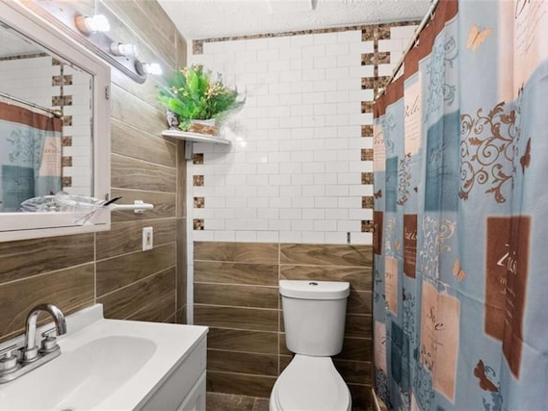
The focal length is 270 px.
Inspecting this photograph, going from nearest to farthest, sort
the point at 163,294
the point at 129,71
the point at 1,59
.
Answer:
the point at 1,59 < the point at 129,71 < the point at 163,294

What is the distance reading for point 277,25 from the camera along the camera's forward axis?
68.0 inches

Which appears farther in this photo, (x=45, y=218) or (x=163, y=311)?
(x=163, y=311)

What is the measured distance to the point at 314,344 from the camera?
1.57m

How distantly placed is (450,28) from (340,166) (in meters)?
1.04

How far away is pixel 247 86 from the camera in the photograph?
184 cm

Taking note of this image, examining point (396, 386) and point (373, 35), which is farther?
point (373, 35)

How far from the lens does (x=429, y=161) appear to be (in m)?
0.85

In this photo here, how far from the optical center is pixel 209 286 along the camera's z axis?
6.16 feet

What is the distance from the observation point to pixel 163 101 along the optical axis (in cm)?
155

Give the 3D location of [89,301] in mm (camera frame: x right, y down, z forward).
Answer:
(-734, 383, 1104)

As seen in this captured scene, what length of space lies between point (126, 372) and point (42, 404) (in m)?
0.21

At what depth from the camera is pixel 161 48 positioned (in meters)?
1.61

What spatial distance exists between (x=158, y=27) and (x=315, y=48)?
0.95 meters

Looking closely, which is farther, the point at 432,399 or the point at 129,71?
the point at 129,71

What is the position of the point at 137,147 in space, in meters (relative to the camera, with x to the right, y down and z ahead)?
(-0.69, -0.29, 1.39)

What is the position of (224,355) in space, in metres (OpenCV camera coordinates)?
(-0.33, 1.03, 1.86)

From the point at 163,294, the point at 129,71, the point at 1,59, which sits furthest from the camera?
the point at 163,294

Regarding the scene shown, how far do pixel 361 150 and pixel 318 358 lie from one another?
1.29m

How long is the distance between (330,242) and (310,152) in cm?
60

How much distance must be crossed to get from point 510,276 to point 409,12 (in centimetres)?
171

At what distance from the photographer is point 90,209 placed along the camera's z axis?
95 centimetres

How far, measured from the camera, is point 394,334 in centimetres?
128
